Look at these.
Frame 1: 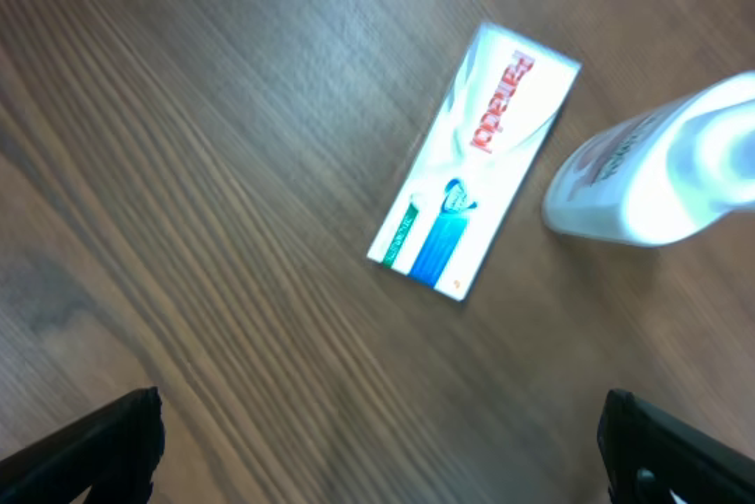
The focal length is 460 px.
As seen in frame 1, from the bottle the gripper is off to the left.
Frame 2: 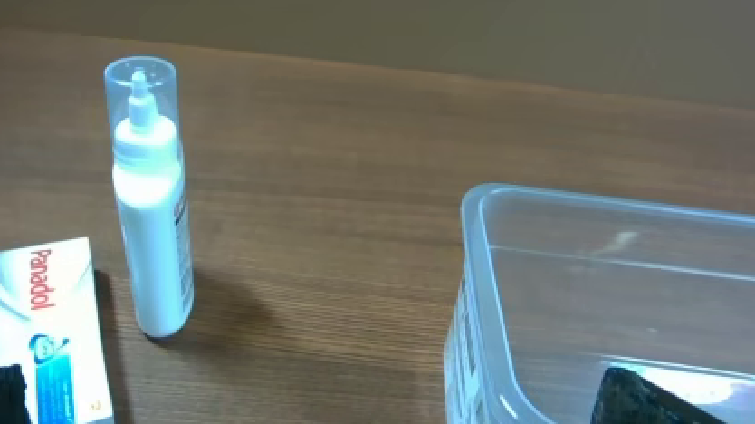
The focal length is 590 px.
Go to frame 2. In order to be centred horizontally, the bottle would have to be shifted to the right.
